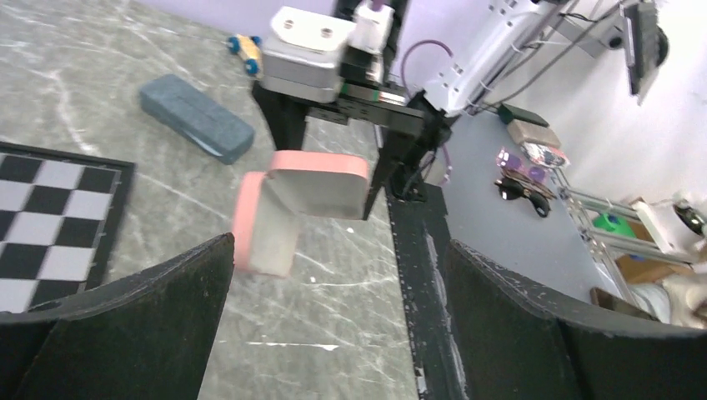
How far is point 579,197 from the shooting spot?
35.20 inches

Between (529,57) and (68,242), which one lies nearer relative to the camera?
(68,242)

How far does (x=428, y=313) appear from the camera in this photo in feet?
1.694

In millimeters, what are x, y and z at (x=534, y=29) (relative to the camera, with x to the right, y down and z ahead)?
(254, -242, 498)

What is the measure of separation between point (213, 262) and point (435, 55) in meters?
0.845

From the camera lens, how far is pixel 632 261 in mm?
967

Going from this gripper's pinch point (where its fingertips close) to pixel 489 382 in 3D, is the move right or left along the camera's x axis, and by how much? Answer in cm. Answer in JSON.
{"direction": "right", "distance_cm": 4.4}

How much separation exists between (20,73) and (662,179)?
7.170 feet

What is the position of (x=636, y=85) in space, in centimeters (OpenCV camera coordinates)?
(49.9, -20.6, 62.6)

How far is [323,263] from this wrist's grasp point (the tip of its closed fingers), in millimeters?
356

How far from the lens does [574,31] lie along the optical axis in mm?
786

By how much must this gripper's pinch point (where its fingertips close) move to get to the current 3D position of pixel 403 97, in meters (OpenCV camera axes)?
(0.040, -0.088, 0.092)

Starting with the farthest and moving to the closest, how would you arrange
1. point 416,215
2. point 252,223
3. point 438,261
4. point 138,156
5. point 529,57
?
point 529,57 → point 416,215 → point 438,261 → point 138,156 → point 252,223

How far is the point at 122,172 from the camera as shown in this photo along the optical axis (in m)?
0.430

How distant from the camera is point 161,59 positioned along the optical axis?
23.50 inches

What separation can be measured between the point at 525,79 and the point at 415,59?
31.9 centimetres

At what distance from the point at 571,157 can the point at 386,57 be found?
1.448 m

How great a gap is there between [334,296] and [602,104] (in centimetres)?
124.9

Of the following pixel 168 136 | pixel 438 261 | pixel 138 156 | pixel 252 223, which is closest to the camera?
pixel 252 223

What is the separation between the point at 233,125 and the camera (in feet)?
1.734

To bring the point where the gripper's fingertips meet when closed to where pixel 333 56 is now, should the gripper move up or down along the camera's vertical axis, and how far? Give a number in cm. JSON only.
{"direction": "up", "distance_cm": 9.0}

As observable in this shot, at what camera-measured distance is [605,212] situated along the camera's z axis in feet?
3.018

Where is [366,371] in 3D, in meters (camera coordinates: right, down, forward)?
(0.017, 0.204, 0.434)

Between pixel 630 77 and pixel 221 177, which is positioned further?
pixel 630 77

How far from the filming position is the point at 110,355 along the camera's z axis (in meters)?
0.074

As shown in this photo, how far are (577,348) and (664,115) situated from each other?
1716 millimetres

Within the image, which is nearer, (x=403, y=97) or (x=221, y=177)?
(x=403, y=97)
